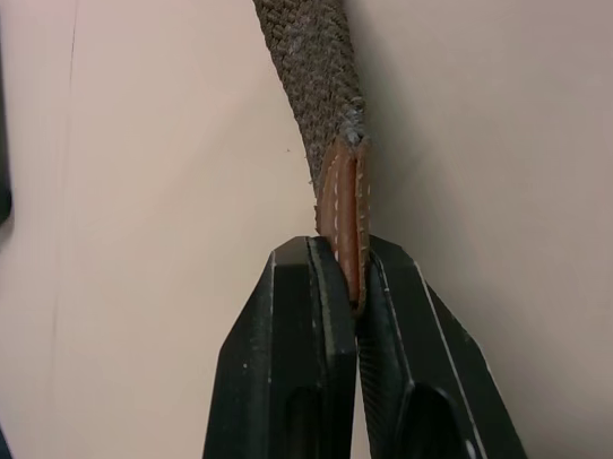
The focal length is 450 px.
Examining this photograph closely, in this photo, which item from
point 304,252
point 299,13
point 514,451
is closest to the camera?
point 514,451

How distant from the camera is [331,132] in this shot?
0.290 ft

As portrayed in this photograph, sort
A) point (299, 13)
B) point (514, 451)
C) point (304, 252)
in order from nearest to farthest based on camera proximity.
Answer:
point (514, 451), point (304, 252), point (299, 13)

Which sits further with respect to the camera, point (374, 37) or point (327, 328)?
point (374, 37)

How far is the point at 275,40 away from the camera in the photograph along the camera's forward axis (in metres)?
0.106

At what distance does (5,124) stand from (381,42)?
13.24 inches

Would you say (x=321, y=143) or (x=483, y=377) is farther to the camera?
(x=321, y=143)

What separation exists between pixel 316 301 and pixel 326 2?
7.0cm

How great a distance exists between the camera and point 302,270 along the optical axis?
2.74 inches

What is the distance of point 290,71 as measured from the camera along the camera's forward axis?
103 millimetres

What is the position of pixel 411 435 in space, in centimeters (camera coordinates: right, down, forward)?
(1.5, 2.9, 6.2)

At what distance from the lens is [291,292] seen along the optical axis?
0.067 metres

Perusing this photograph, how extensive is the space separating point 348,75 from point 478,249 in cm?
4.5

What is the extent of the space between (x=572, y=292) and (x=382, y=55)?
65 millimetres

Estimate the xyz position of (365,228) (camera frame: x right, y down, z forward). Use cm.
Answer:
(1.0, 0.0, 7.6)

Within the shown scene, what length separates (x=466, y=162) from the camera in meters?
0.093

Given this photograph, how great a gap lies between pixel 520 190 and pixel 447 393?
47mm

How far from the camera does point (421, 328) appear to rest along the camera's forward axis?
64 mm

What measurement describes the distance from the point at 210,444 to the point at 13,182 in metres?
0.347

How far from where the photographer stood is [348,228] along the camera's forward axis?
0.075 meters

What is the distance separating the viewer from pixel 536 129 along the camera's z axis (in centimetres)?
8.5

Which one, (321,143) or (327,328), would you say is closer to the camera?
(327,328)

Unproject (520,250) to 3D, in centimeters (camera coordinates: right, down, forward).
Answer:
(4.2, 0.4, 8.6)
